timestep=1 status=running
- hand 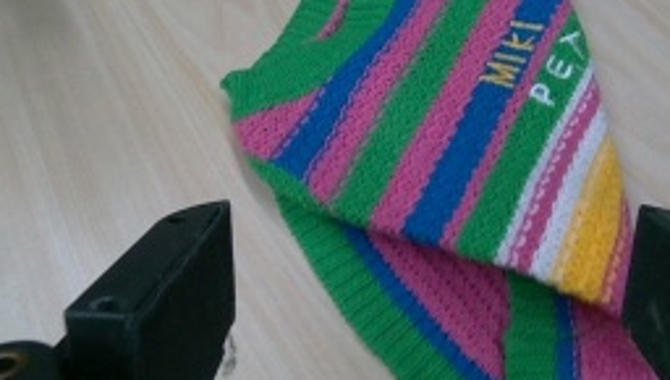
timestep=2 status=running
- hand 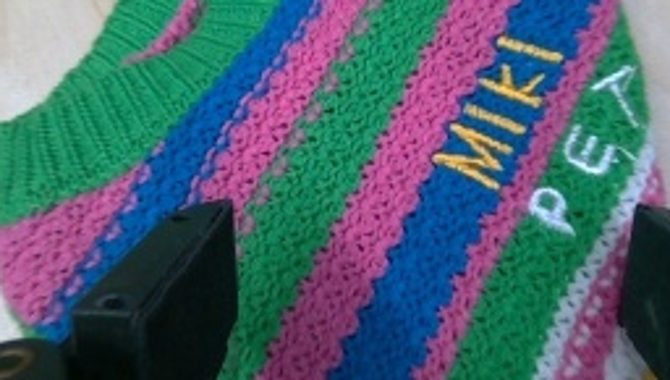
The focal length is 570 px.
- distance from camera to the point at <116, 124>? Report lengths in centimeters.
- The camera's distance to the point at <116, 124> comes out to 13.1 cm.
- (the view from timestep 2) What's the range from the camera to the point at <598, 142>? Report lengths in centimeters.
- The point at <598, 142> has a depth from the camera of 9.4 cm.
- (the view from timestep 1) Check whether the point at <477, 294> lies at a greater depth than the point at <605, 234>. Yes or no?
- yes
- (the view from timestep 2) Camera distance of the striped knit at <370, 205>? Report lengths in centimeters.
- The depth of the striped knit at <370, 205> is 9.7 cm.
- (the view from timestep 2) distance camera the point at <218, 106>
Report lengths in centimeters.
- The depth at the point at <218, 106> is 10.7 cm.
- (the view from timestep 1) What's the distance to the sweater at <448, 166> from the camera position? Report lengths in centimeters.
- Along the camera's viewing axis, the sweater at <448, 166> is 20.1 cm out.
